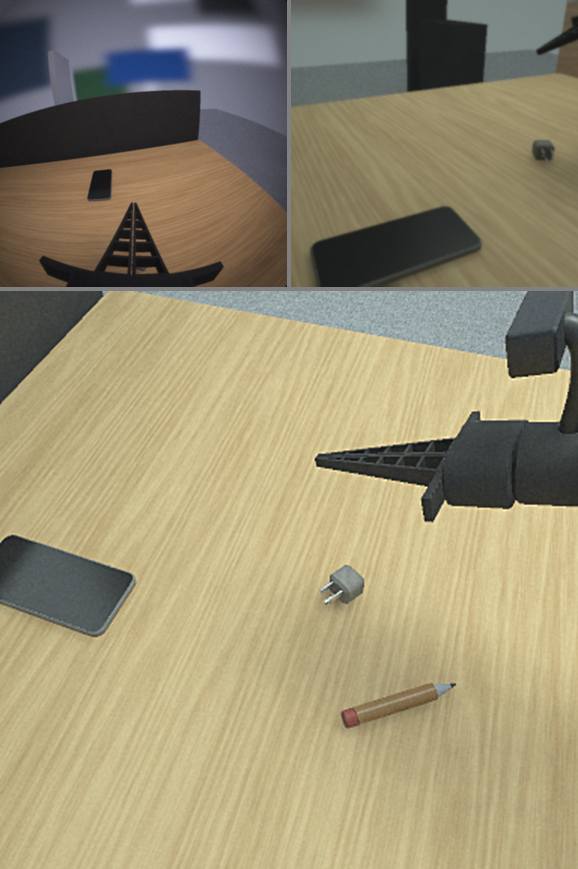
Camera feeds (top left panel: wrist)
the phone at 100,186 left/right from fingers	left by 10.7 cm
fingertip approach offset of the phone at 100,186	24.7 cm
